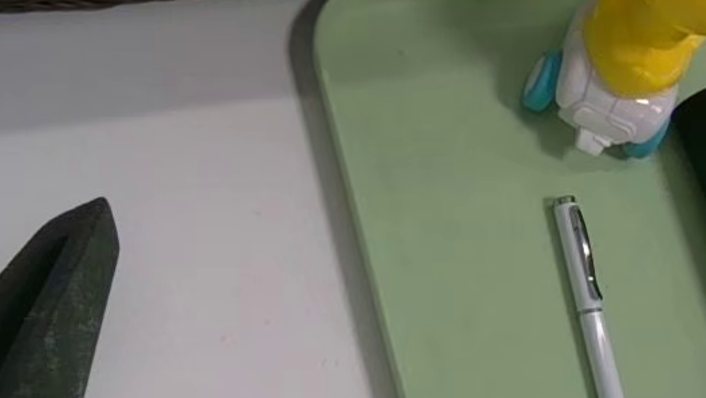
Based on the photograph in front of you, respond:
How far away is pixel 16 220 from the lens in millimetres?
301

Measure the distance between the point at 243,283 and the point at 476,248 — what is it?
0.297 ft

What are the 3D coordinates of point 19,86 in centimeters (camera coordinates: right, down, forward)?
(-12.2, -4.1, 32.0)

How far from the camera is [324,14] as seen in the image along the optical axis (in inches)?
13.65

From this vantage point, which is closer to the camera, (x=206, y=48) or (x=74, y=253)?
(x=74, y=253)

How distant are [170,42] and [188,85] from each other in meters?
0.019

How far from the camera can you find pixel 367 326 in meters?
0.314

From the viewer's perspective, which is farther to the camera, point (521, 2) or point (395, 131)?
point (521, 2)

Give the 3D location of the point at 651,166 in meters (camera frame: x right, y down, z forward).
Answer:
(0.127, -0.013, 0.365)

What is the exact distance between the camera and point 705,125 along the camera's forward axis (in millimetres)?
351

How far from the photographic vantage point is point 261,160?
33.0cm

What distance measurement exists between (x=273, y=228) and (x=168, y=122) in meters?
0.056

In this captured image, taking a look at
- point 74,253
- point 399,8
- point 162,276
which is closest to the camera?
point 74,253

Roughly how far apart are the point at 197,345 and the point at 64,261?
0.655 ft

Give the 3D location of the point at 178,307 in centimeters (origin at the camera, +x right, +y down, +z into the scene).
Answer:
(-6.1, 3.8, 30.2)

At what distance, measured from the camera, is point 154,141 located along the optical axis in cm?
32.3

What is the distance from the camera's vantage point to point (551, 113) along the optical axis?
364 millimetres

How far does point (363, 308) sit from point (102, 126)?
0.384ft

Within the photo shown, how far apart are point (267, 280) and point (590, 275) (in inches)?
4.92

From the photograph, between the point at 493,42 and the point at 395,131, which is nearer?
the point at 395,131

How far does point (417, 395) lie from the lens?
305mm

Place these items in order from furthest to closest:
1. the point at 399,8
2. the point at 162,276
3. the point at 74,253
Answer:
1. the point at 399,8
2. the point at 162,276
3. the point at 74,253

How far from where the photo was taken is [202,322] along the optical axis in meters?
0.302
